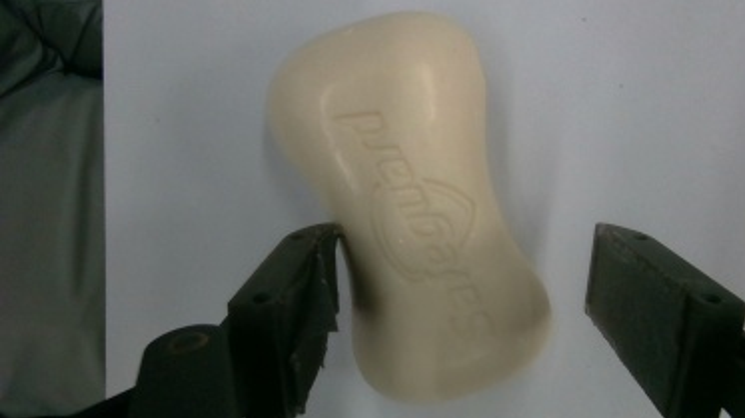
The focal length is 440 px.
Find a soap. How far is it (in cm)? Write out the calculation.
Pixel: (378, 91)
Edge pixels: (351, 25), (473, 391)
Apparent size = sqrt((473 - 351)**2 + (391 - 25)**2) = 386 px
True size ~ 9.2 cm
Depth = focal length * true size / apparent size = 440 * 9.2 / 386 = 10.5 cm
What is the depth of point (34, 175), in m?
0.186
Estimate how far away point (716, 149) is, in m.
0.128
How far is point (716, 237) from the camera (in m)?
0.133
